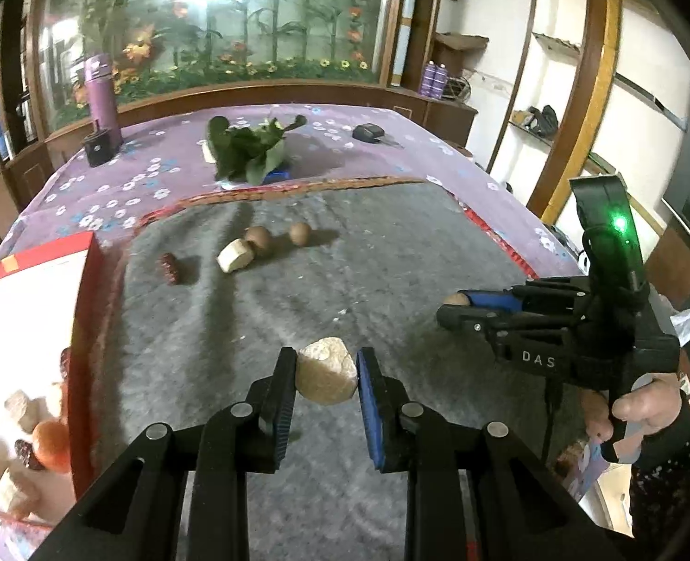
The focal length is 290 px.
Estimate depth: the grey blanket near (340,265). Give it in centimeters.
about 24.5 centimeters
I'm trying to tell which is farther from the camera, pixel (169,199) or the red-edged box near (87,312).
pixel (169,199)
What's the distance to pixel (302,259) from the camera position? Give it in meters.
about 0.244 meters
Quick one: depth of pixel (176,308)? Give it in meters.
about 0.186 meters
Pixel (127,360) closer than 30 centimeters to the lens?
yes
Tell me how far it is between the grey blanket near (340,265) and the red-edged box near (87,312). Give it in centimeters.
about 22.0 centimeters
